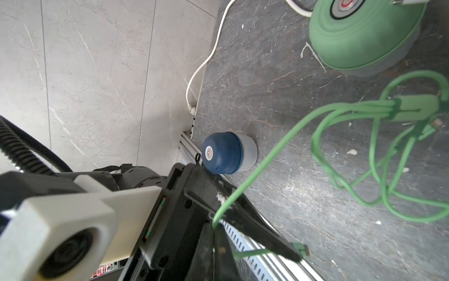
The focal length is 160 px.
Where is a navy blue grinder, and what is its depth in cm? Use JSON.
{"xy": [223, 151], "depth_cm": 31.8}
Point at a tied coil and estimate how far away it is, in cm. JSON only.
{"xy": [388, 146], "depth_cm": 20.4}
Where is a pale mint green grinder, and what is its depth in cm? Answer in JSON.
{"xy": [359, 36], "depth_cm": 14.5}
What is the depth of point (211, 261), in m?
0.07
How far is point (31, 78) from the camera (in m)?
0.41
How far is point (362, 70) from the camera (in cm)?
19.5
